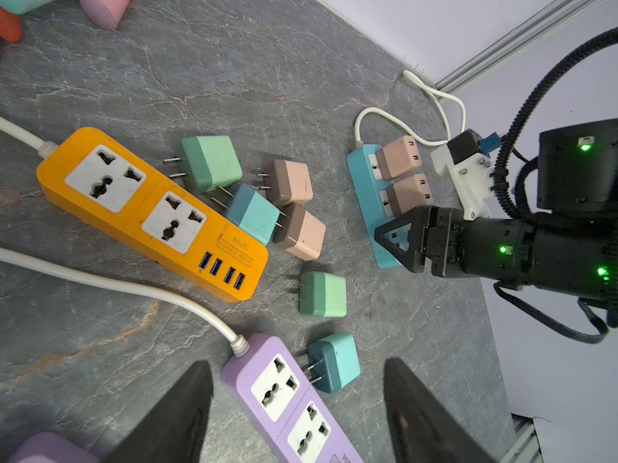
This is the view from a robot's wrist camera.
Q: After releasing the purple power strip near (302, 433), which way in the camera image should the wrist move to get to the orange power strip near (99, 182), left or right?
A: Left
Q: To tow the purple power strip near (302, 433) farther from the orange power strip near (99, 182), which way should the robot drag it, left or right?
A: Right
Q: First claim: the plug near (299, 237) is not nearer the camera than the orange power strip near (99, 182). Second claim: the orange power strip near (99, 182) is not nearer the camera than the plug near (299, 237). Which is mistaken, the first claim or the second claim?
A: The second claim
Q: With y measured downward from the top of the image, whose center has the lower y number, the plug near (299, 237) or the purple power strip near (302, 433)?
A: The plug
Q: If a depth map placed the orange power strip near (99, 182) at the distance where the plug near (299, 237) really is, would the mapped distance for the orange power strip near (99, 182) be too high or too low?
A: Too high
